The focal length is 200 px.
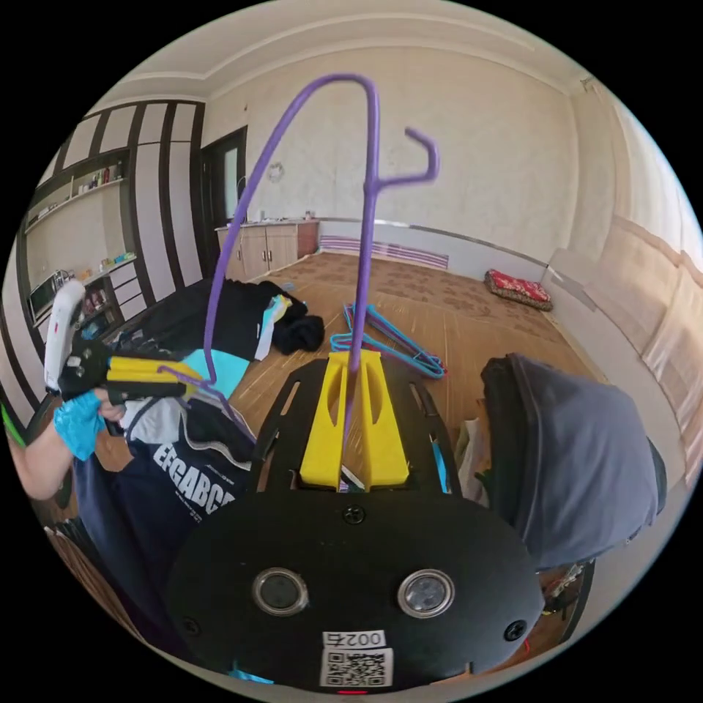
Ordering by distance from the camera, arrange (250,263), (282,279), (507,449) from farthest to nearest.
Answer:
(250,263)
(282,279)
(507,449)

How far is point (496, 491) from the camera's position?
19.2cm

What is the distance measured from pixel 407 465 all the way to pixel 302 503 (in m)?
0.036

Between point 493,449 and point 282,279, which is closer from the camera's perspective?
point 493,449

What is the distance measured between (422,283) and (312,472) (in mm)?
1789

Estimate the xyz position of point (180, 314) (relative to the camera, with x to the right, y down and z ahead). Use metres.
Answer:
(-0.776, -0.173, 0.709)

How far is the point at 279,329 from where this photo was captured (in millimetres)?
758

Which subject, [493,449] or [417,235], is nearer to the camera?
[493,449]

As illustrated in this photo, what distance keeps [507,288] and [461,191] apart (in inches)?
44.93

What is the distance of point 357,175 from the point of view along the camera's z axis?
5.973 feet

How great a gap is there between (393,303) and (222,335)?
0.930 meters

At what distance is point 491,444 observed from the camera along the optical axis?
10.20 inches

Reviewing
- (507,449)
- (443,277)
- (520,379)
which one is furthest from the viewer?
(443,277)

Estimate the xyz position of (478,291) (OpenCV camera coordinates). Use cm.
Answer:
(117.1, -58.6, 167.2)

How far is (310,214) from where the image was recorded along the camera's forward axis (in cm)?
219.9

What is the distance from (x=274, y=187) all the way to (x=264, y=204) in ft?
0.989

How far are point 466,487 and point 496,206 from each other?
255.6 cm

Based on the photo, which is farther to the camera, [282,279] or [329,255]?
[329,255]

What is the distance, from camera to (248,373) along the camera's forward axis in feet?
2.083

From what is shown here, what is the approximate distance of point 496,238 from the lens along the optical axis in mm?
1723

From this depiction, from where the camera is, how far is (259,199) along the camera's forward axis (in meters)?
2.287

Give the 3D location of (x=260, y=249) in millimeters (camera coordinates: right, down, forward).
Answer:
(-1174, -1295, 2210)

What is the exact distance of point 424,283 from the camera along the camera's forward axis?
1645 mm
